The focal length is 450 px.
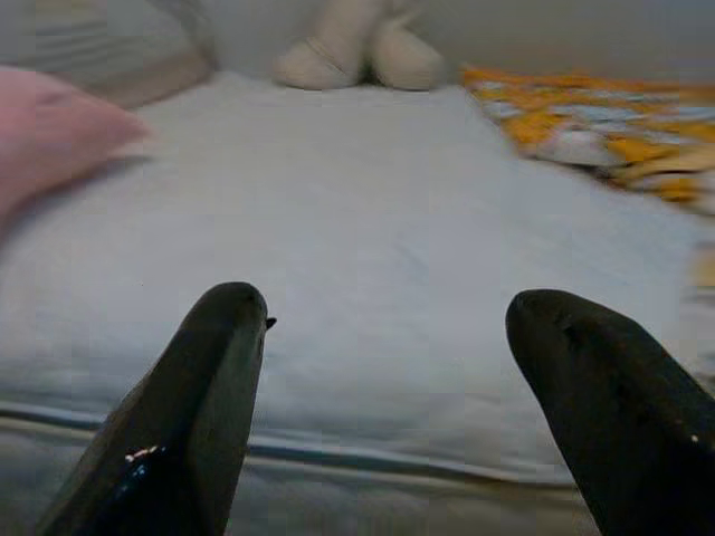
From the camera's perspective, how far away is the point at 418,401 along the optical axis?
0.34 metres

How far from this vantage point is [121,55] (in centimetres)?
103.1

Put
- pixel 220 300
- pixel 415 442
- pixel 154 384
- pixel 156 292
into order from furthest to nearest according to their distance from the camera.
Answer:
1. pixel 156 292
2. pixel 415 442
3. pixel 220 300
4. pixel 154 384

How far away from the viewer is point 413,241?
502mm

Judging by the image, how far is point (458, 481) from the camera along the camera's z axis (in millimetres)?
325

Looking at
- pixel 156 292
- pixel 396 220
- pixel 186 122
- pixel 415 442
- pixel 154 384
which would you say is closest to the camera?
pixel 154 384

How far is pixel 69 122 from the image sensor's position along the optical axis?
0.55 meters

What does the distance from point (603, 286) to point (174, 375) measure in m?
0.44

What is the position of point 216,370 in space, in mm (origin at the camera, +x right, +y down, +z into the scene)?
(-20, 15, 67)

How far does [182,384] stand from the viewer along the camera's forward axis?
0.206ft

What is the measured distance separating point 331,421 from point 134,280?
0.24 m

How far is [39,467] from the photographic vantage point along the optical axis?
1.186 ft

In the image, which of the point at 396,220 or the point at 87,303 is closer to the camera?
the point at 87,303

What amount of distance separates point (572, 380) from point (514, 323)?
0.02m

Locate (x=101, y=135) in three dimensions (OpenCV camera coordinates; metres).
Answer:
(-0.337, -0.170, 0.601)

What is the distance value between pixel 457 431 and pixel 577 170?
0.51m

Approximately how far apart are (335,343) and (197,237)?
0.758 feet

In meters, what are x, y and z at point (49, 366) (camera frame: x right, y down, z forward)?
(-0.249, 0.083, 0.370)

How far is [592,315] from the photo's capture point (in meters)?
0.08

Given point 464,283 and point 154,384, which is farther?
point 464,283

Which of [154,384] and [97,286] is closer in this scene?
[154,384]

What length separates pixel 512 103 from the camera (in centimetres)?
107.1

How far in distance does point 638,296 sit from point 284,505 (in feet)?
1.15
